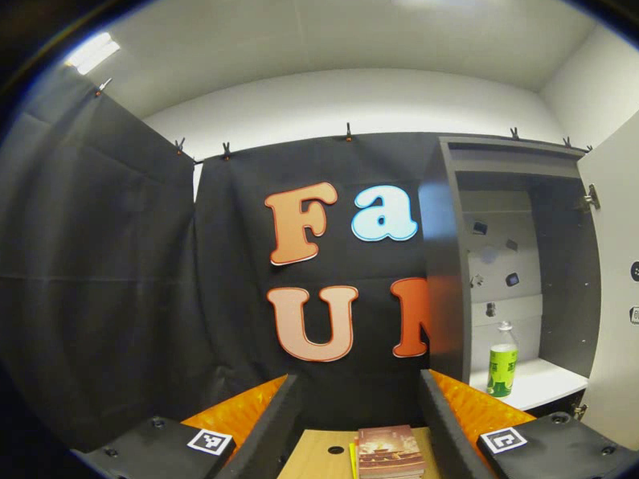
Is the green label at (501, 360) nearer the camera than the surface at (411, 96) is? Yep
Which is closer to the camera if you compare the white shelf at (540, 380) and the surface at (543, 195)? The white shelf at (540, 380)
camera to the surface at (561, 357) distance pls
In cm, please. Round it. About 40 centimeters
